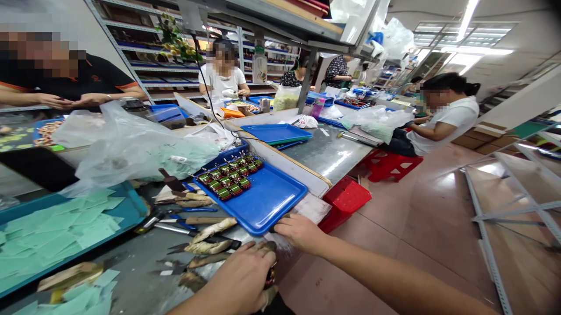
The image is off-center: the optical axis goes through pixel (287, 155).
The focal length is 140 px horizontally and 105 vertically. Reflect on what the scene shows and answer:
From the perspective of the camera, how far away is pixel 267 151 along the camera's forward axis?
1.796 feet

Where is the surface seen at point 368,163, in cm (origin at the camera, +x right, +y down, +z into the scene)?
(102.5, 13.1, 175.7)

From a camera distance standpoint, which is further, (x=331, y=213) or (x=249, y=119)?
(x=331, y=213)

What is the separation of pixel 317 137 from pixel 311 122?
0.488ft

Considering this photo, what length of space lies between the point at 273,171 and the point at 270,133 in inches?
14.91

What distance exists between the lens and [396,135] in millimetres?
1507

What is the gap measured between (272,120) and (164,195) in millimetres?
673

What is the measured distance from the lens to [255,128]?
834 mm

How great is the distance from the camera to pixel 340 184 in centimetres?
92.4

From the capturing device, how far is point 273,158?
552 millimetres

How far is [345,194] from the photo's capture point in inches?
33.36

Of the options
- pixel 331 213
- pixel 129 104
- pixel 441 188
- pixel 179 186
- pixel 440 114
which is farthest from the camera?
pixel 441 188

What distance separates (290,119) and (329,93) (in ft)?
2.720

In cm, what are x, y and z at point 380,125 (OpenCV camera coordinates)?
(64.7, -28.3, 96.7)

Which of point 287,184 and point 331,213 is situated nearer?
point 287,184

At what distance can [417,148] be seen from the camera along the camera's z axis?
4.091 ft

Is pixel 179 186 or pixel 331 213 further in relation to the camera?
pixel 331 213

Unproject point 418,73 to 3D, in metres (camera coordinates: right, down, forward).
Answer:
(2.803, -2.351, 2.963)

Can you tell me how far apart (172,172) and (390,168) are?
6.342 feet

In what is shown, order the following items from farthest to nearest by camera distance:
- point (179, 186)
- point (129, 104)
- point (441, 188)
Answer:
point (441, 188)
point (129, 104)
point (179, 186)

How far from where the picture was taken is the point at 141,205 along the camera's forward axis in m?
0.352

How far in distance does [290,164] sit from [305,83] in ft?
2.357

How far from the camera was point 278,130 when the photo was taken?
2.810 feet
